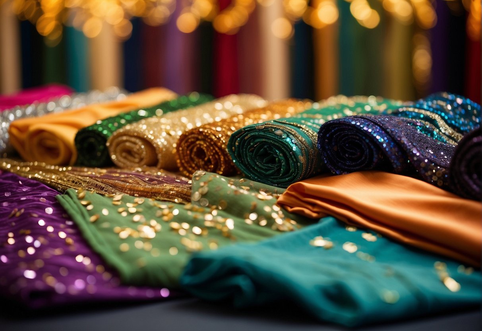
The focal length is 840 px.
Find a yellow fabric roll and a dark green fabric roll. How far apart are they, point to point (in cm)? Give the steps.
Yellow fabric roll: pixel (67, 125), depth ≈ 146.1 cm
Dark green fabric roll: pixel (294, 140), depth ≈ 115.0 cm
Difference across the image ≈ 37.7 cm
Depth difference = 146.1 - 115.0 = 31.1 cm
Total distance = sqrt(difference across the image^2 + depth difference^2) = sqrt(37.7^2 + 31.1^2) = 48.9 cm
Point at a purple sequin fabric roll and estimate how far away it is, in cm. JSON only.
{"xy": [386, 147], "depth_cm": 109.1}
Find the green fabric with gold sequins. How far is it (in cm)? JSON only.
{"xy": [176, 226], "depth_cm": 104.4}
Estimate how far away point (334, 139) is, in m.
1.137
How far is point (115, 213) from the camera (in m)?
1.083
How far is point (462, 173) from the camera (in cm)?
101.1
